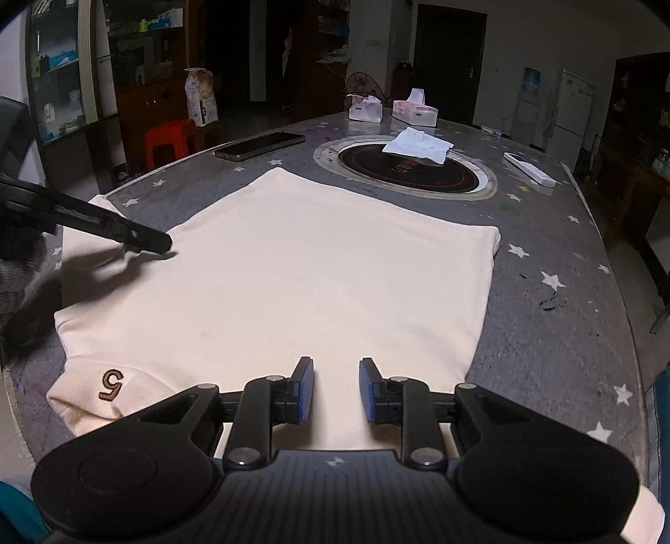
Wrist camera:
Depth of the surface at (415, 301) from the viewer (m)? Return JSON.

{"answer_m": 0.220}

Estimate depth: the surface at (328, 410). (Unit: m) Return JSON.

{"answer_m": 0.153}

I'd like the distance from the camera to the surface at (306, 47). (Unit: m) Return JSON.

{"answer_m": 2.910}

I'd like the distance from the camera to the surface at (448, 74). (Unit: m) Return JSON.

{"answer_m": 3.595}

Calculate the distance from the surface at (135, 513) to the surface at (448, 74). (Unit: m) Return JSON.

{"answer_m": 5.120}

